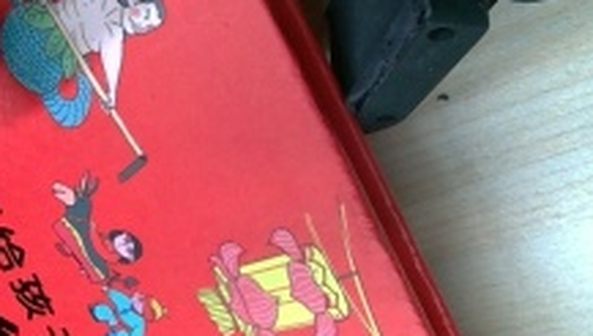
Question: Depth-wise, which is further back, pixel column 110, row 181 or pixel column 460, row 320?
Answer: It's pixel column 460, row 320.

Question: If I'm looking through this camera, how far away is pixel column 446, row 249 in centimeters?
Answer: Its depth is about 12.9 cm.

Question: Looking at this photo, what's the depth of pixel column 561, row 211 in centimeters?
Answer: 12.0 cm.

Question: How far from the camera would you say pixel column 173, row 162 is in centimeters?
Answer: It's 9.5 cm away.

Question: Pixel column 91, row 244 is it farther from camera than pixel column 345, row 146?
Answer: Yes.

